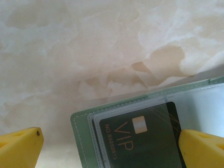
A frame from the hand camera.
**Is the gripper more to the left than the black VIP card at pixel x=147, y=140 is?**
yes

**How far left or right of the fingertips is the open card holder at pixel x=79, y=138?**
left by 2.0 cm

